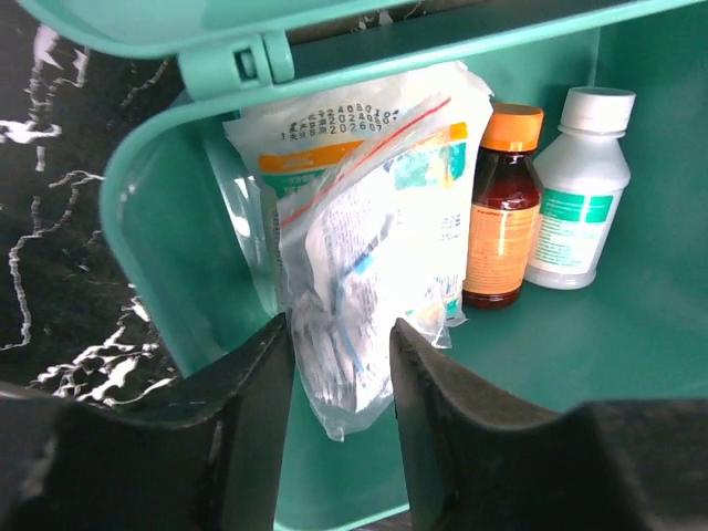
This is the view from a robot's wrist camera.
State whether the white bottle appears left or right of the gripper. right
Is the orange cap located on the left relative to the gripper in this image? nope
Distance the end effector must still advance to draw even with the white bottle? 83 millimeters
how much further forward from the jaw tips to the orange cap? 91 millimeters
